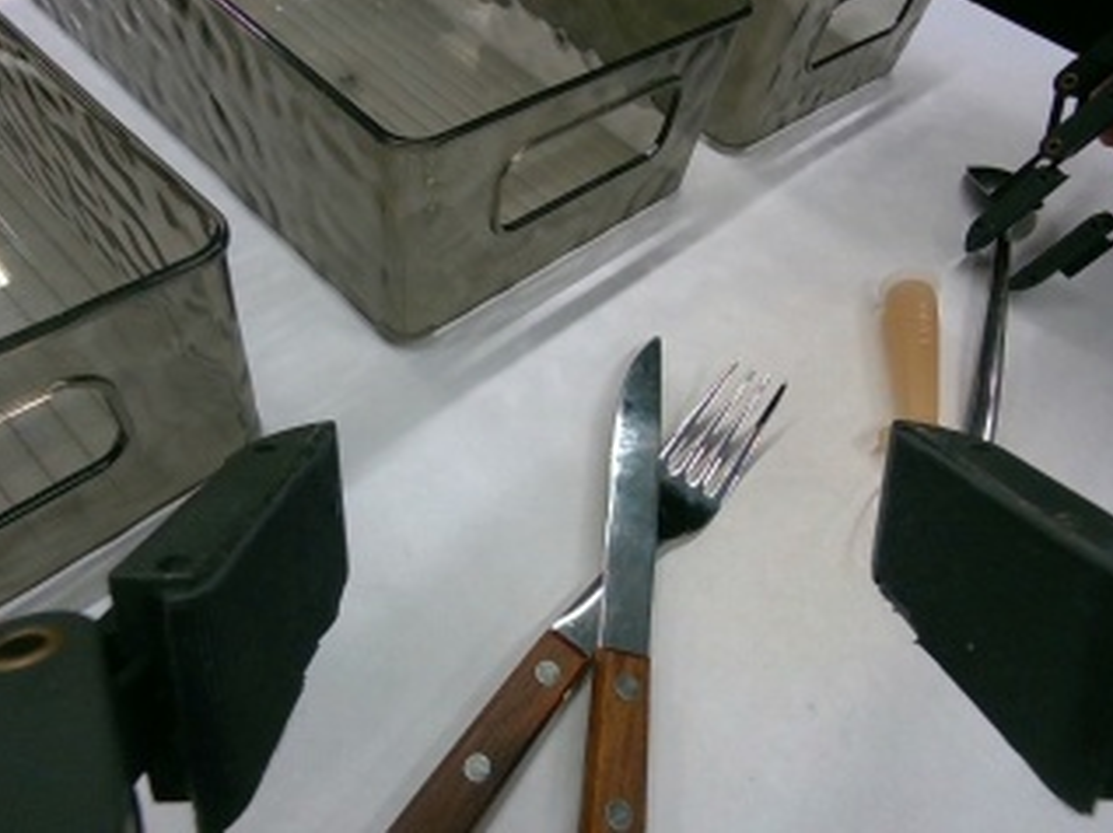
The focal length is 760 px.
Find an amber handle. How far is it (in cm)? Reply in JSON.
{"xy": [456, 792], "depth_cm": 16.3}
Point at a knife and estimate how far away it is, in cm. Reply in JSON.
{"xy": [628, 617], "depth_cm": 19.5}
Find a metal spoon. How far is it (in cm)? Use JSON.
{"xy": [981, 411], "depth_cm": 26.7}
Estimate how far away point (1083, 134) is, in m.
0.274
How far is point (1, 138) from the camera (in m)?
0.250
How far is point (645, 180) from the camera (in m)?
0.282
